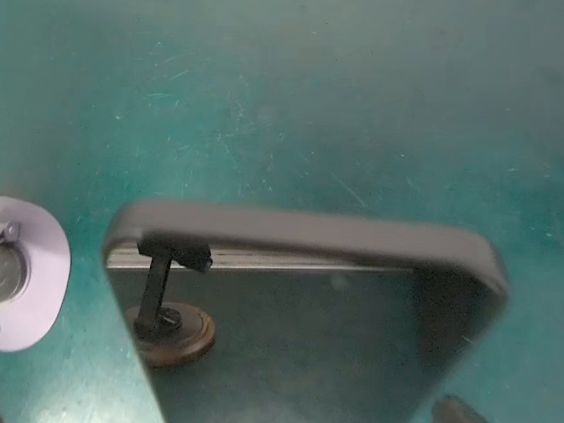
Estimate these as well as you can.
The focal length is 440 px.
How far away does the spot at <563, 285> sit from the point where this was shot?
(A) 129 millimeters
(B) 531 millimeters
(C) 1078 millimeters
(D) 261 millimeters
D
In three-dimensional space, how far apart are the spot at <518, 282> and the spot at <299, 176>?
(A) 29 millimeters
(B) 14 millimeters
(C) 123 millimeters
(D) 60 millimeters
C
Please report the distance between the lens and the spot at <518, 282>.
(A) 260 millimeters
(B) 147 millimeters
A
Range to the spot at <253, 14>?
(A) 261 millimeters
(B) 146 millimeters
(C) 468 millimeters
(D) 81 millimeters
A
